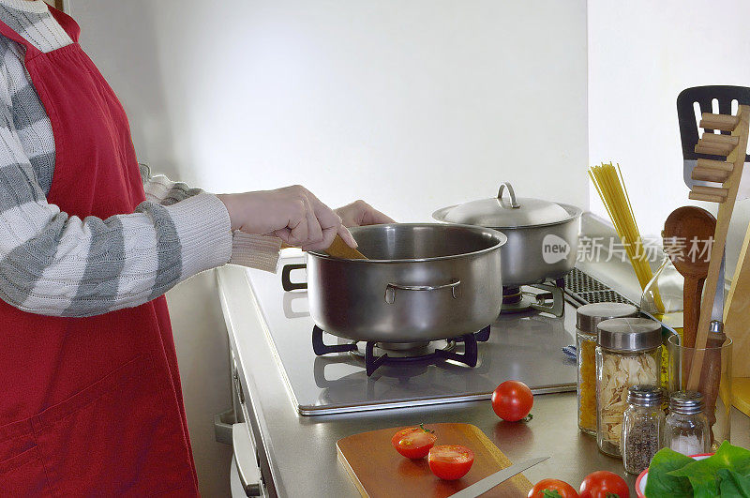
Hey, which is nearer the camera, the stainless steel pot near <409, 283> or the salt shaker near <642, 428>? the salt shaker
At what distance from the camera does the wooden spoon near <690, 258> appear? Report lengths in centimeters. approximately 127.0 cm
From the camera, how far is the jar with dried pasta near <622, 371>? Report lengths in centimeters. approximately 127.7 cm
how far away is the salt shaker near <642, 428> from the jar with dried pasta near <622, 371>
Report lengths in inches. approximately 2.7 in
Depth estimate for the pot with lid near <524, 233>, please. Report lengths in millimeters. approximately 1765 mm
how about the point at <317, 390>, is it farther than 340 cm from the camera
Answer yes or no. no
